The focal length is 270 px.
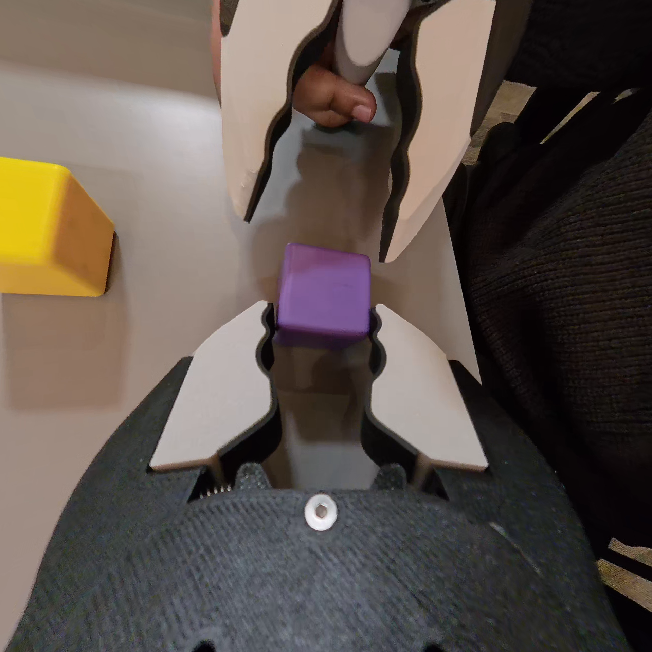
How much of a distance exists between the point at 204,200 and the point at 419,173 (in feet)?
0.402

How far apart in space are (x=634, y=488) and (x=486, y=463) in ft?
0.781

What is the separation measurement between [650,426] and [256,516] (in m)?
0.233

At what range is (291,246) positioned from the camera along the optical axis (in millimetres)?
124

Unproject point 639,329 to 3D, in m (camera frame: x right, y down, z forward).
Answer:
(0.188, 0.002, 0.164)

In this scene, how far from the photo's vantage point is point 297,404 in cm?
14.9

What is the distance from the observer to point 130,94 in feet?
0.540

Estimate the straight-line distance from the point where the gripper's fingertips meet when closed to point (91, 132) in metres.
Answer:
0.164

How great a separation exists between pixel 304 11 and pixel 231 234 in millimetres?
100

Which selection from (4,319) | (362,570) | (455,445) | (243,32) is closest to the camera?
(362,570)

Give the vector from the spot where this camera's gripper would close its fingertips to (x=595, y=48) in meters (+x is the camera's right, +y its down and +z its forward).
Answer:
(0.193, -0.188, 0.050)

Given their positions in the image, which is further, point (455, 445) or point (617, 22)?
point (617, 22)

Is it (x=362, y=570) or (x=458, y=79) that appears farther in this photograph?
(x=458, y=79)

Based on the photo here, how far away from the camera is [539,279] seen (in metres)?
0.191

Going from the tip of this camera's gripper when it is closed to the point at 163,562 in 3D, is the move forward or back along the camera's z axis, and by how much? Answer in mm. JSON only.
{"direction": "back", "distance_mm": 100}

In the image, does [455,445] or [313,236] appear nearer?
[455,445]

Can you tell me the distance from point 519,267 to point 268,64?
0.203 metres

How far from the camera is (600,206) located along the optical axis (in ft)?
0.579

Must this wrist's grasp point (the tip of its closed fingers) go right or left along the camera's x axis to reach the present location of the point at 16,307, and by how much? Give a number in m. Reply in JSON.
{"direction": "left", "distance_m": 0.142}

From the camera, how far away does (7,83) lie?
0.485 feet

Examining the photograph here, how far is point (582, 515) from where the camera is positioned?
0.747 feet

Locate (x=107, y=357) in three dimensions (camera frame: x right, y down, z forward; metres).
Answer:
(-0.105, 0.015, 0.132)

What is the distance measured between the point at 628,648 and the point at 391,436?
44mm

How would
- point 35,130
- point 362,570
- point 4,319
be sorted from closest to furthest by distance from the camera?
point 362,570, point 4,319, point 35,130

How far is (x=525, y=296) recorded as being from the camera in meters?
0.201

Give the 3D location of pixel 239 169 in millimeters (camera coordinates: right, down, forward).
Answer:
(-32, -58, 102)

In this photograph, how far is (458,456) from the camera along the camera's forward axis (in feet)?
0.207
